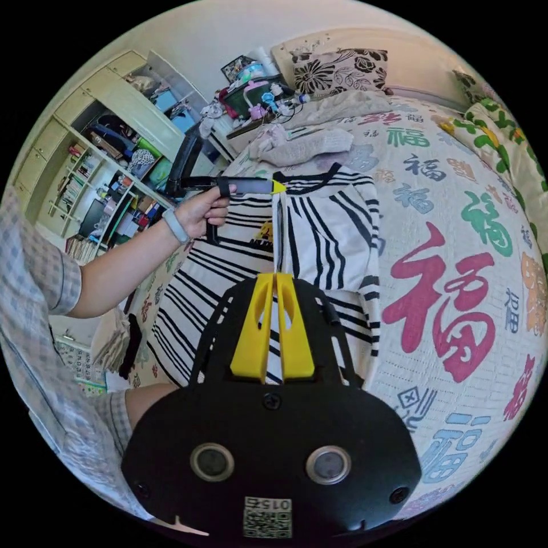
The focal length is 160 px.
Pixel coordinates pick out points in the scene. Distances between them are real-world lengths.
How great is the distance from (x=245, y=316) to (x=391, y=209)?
0.971 feet

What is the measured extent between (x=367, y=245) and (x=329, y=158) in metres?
0.316

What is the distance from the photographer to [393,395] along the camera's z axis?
0.419ft

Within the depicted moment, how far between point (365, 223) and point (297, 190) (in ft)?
0.645

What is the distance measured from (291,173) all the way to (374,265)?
0.356 metres

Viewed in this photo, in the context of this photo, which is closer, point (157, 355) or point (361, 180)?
point (361, 180)

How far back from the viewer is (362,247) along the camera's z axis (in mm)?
212

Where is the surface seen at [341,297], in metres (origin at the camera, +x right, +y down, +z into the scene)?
(0.096, 0.027, 0.212)

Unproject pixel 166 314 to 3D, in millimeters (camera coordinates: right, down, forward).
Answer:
(-319, 109, 414)

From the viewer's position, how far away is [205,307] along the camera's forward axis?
341 millimetres

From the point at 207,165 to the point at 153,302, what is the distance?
2011mm

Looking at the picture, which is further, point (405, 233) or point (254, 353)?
point (405, 233)

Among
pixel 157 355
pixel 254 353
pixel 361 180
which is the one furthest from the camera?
pixel 157 355

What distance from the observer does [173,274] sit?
485 millimetres

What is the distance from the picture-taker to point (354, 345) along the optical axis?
0.178 meters

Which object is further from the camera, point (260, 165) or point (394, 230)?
point (260, 165)

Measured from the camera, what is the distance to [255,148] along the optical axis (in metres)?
0.571

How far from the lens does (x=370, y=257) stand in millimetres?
203

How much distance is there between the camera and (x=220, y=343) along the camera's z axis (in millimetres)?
69

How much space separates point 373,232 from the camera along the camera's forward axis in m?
0.218

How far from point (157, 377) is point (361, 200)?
67.9 centimetres

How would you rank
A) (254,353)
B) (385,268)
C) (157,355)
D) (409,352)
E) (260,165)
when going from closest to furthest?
(254,353) < (409,352) < (385,268) < (157,355) < (260,165)

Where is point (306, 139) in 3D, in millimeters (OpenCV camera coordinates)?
(96, -388, 346)
